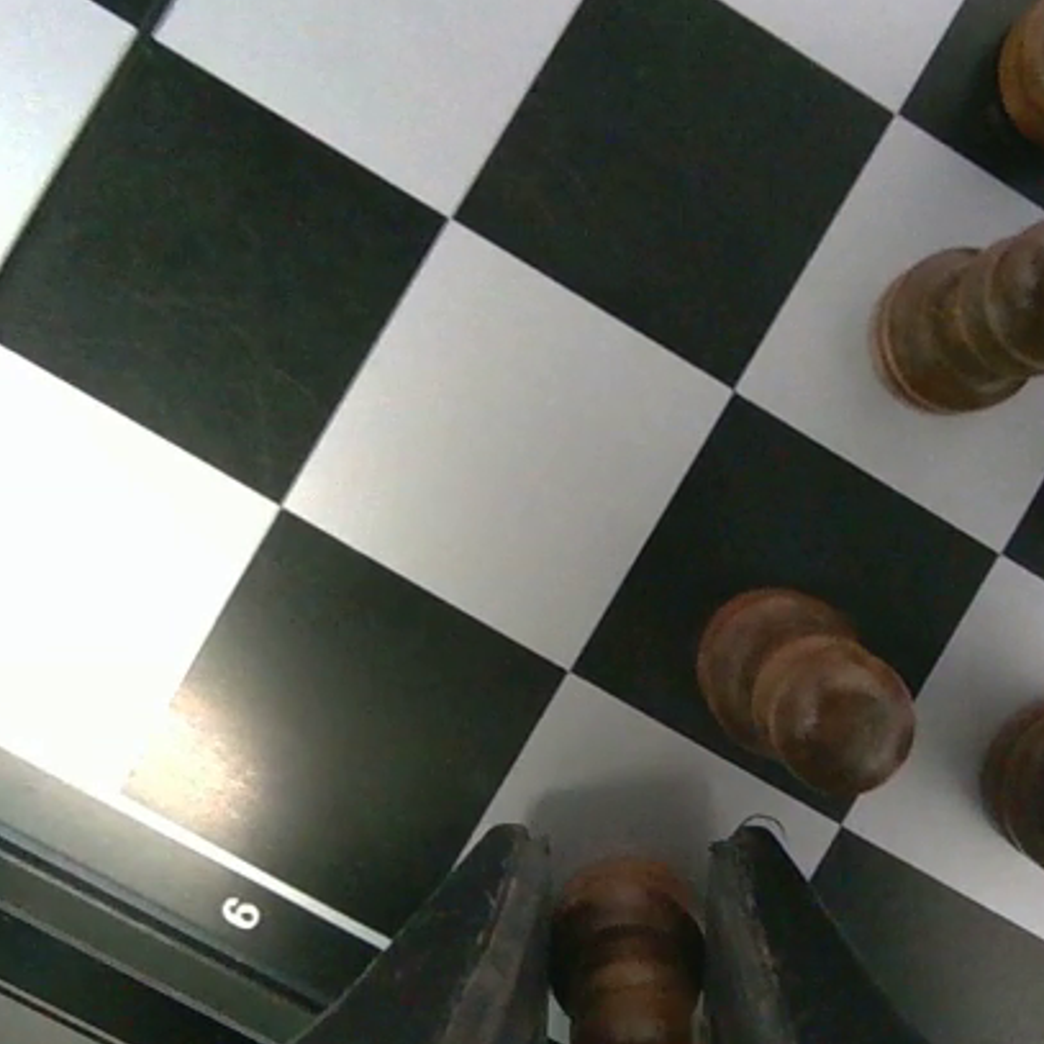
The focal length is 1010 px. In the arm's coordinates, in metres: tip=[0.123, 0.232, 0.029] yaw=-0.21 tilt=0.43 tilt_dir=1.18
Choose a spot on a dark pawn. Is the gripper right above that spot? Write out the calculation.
Dark pawn: pixel (632, 970)
Going straight down, the gripper lands at: (638, 888)
Gap right in the image ≈ -0.001 m
Gap up in the image ≈ -0.003 m
Image right, in the arm's axes = (cos(yaw), sin(yaw)) = (cos(-0.21), sin(-0.21)) = (0.978, -0.208)
Image up, in the arm's axes = (-sin(yaw), cos(yaw)) = (0.208, 0.978)
Move = gap right × image right + gap up × image up = -0.001 × (0.978, -0.208) + (-0.003) × (0.208, 0.978) = (-0.002, -0.003) m
New position = tip + move = (0.123, 0.232) + (-0.002, -0.003) = (0.121, 0.229) m
Length of the move = √((-0.002)² + (-0.003)²) = 0.004 m
Lined up (within 0.02 m)? 0.004 < 0.02, so yes
